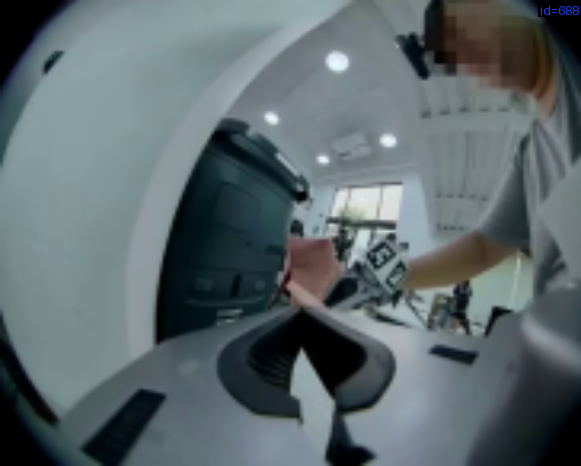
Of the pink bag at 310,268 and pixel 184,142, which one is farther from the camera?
The pink bag at 310,268
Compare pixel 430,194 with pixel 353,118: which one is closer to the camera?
Pixel 430,194
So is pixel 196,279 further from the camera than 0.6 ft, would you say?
Yes
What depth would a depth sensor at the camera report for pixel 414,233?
Approx. 12.4 ft
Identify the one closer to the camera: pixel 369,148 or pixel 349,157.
Pixel 369,148
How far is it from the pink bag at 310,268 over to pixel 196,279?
Approx. 2.8 ft
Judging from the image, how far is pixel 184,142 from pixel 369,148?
Approx. 20.2 ft
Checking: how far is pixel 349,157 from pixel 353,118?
Approx. 5.9 ft
